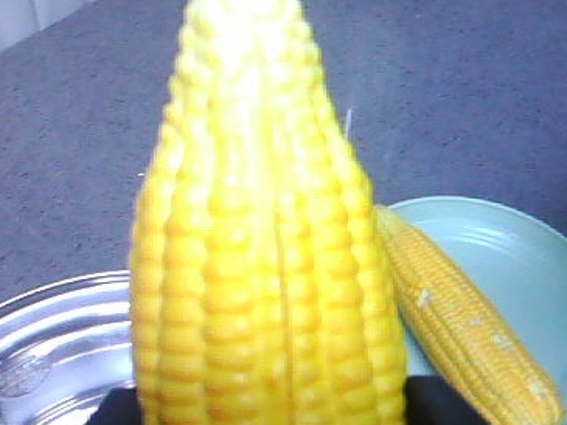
Taking depth into account, the spot at pixel 457,179 and the spot at pixel 466,89 are 110 mm apart.
Looking at the spot at pixel 121,371 and the spot at pixel 373,157, the one further back is the spot at pixel 373,157.
In the depth comparison of the spot at pixel 457,179 and the spot at pixel 336,17, the closer one is the spot at pixel 457,179.
Looking at the spot at pixel 114,202 and the spot at pixel 81,357, the one further back is the spot at pixel 114,202.
In this image, the depth of the spot at pixel 466,89 is roughly 663 mm.
